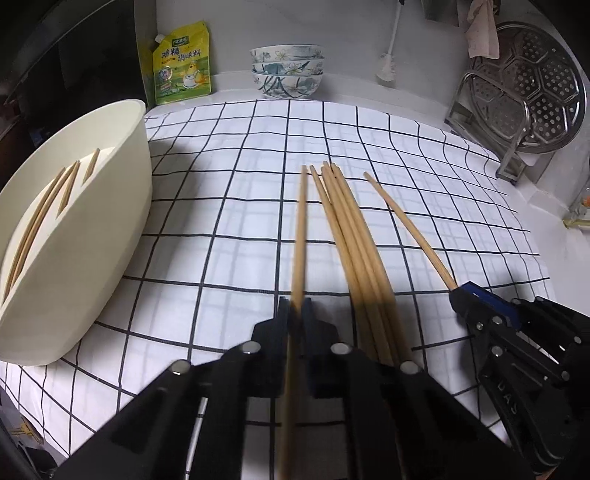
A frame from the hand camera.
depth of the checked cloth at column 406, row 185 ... 21.2 cm
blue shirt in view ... no
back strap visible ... no
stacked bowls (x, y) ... column 287, row 70
